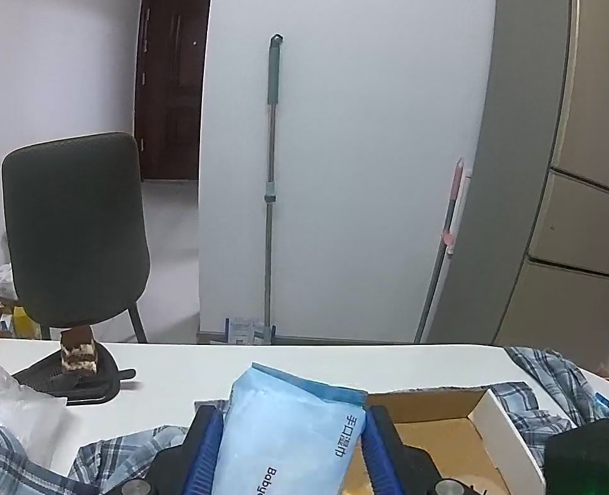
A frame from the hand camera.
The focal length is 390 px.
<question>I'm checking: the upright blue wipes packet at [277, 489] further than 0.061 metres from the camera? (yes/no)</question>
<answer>Yes.</answer>
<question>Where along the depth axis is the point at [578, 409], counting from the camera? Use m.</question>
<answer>0.354</answer>
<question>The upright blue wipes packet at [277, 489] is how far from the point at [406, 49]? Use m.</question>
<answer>1.340</answer>
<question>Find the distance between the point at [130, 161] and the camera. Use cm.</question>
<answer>87.3</answer>
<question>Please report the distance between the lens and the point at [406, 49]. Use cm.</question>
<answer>115.4</answer>
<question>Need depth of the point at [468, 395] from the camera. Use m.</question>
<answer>0.323</answer>
